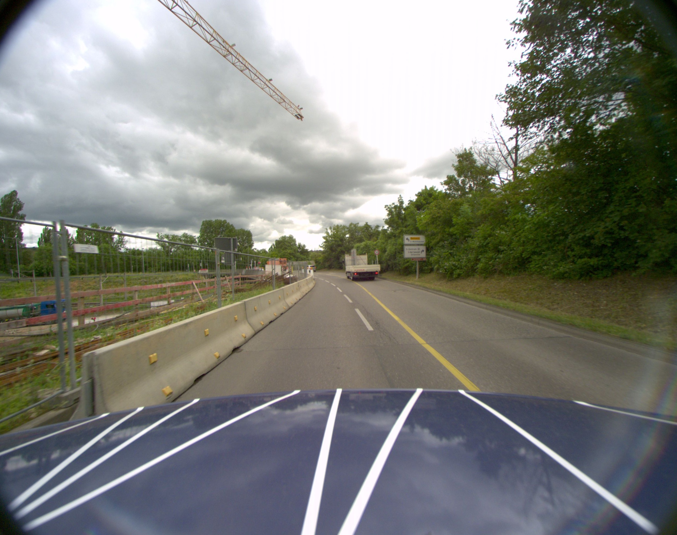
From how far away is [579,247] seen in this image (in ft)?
24.0

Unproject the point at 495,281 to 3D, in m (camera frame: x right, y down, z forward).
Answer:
(7.06, 0.52, 10.76)

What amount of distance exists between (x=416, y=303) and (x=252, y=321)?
21.4 feet

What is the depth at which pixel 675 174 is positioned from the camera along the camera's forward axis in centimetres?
611

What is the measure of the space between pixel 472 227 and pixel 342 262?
1385 inches

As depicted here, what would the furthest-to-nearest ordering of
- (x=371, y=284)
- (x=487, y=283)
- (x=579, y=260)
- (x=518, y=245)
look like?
1. (x=371, y=284)
2. (x=487, y=283)
3. (x=518, y=245)
4. (x=579, y=260)

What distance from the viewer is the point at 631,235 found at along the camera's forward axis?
5.53 metres

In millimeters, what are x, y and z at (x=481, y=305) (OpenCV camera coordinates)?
(4871, 1204, 8176)

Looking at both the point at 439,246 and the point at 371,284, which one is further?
the point at 371,284

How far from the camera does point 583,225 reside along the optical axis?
6752 mm

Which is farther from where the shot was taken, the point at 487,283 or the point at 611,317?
the point at 487,283

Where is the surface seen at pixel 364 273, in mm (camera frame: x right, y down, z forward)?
(2197, 257, 21140)

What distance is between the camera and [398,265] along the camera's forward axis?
2376 cm

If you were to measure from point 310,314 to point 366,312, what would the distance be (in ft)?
6.65

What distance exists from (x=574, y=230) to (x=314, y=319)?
26.4ft

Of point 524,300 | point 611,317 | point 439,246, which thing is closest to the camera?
point 611,317

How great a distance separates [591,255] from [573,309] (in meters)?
1.75

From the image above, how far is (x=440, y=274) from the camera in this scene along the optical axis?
17290 mm

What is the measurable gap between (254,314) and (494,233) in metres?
11.8

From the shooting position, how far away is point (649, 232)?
5.59 metres

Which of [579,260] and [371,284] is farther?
[371,284]

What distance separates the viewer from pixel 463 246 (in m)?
14.5

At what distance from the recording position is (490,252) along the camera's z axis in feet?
39.5
